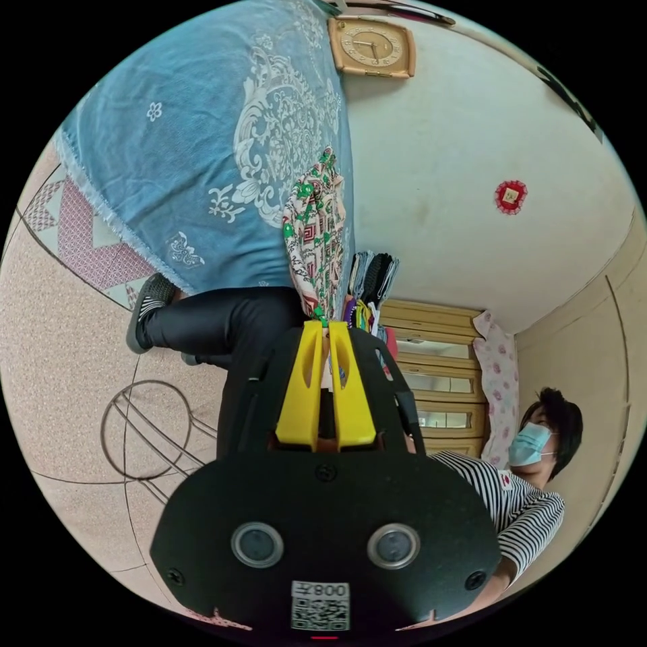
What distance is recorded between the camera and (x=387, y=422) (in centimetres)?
6.5

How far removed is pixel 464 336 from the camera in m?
1.665

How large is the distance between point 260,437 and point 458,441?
210.4cm

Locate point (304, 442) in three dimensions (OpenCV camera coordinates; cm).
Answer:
(-0.8, 4.1, 6.0)

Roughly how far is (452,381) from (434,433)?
1.765 ft

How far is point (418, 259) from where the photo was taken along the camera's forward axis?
136.8 cm

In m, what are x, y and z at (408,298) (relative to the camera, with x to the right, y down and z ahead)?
(0.895, -0.331, 1.928)

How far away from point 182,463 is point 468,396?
7.387ft

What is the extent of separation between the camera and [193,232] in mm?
202

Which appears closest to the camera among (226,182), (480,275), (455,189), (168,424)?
(226,182)

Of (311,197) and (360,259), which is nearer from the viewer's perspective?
(311,197)

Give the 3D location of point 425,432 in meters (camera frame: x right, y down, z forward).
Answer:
(0.917, 0.947, 1.438)

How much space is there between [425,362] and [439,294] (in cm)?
71.3

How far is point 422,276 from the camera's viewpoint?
5.067 ft

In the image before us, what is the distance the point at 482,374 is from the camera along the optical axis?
147.1 cm

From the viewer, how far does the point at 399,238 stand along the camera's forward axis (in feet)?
3.979

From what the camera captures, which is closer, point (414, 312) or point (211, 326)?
point (211, 326)

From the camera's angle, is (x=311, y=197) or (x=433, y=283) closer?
(x=311, y=197)

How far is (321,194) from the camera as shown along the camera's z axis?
38.8 cm

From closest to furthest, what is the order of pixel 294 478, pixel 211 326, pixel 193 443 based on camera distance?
pixel 294 478
pixel 211 326
pixel 193 443

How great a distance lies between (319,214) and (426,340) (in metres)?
1.709

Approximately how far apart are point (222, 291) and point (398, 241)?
4.305 feet

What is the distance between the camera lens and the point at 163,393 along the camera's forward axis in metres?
0.495
